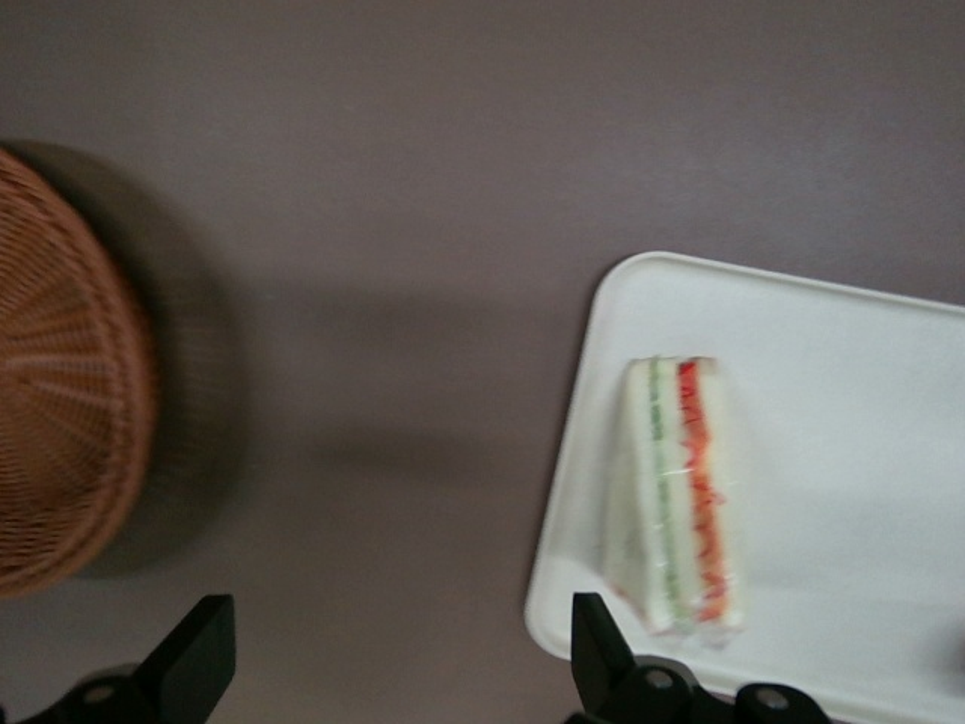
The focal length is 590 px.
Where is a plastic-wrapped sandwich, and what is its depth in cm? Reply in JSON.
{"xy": [668, 542], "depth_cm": 27.9}
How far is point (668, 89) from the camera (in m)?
0.318
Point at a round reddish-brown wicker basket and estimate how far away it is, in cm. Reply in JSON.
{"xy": [79, 406], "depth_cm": 37.3}
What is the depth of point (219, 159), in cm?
34.9
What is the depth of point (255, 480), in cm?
38.8
